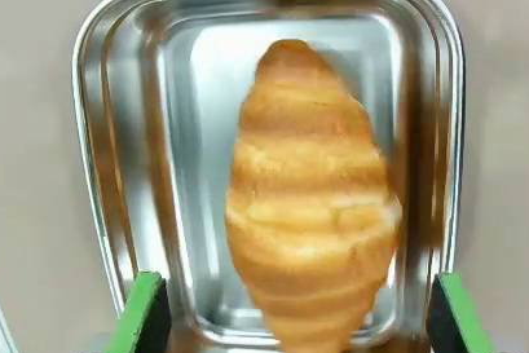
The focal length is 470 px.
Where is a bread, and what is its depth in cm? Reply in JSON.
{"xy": [311, 208], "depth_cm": 16.0}
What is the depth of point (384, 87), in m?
0.190
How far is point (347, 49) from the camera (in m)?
0.186
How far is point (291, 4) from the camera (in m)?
0.176
